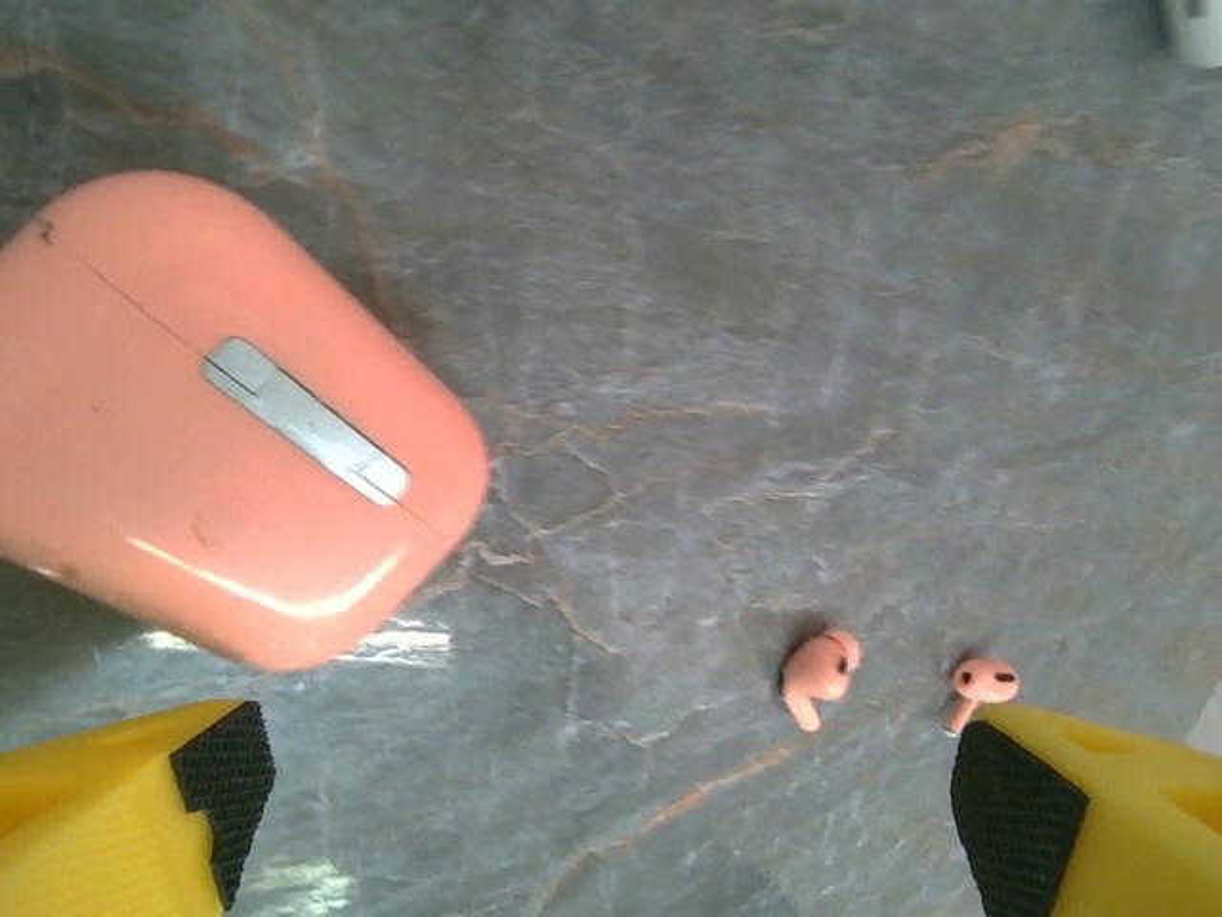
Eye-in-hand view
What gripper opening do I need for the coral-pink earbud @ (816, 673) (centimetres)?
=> ~1.5 centimetres
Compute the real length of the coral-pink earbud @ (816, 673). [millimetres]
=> ~25 millimetres
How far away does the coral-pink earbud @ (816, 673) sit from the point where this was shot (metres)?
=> ~0.188 metres
